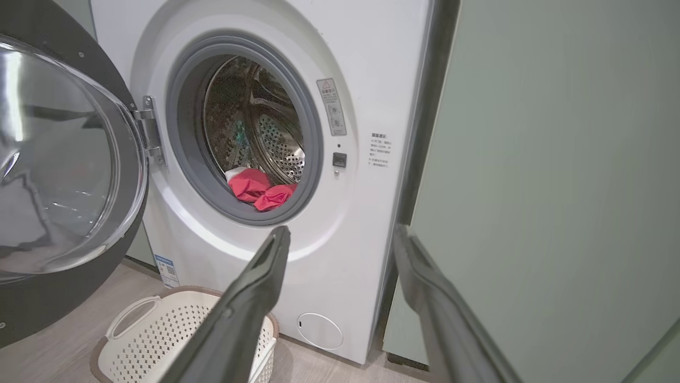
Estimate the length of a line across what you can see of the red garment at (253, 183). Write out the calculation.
Actual span ≈ 8.7 cm
Opposite edges: (234, 195), (266, 175)
Apparent span = √((266 - 234)² + (195 - 175)²) = 38 px
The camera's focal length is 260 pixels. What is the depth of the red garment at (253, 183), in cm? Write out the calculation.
Depth = focal length · actual span / apparent span = 260 · 8.7 / 38 = 59.5 cm
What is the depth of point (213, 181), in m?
0.607
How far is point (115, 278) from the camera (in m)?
0.840
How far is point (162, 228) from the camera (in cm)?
65.2
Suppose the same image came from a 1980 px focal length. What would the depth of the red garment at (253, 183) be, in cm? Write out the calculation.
Depth = focal length · actual span / apparent span = 1980 · 8.7 / 38 = 453.3 cm
